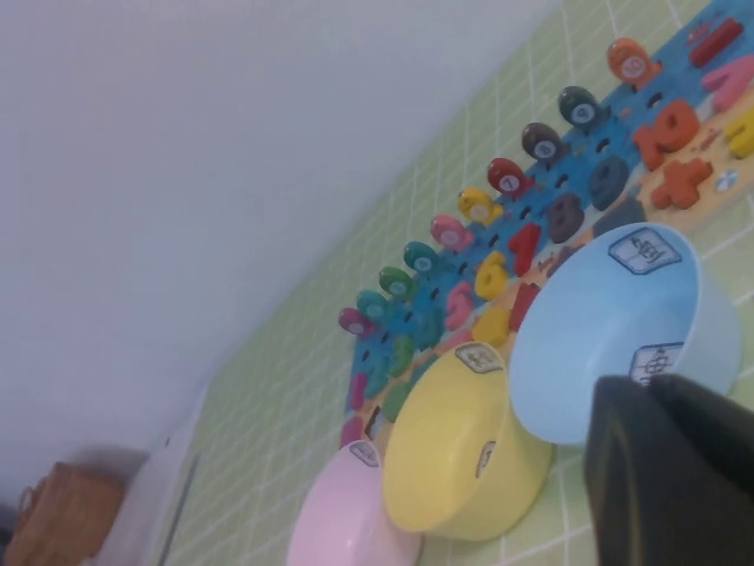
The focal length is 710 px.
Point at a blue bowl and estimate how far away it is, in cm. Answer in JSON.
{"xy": [589, 320], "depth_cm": 40.5}
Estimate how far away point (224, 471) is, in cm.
95.0
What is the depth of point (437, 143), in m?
0.843
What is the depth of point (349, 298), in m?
0.847
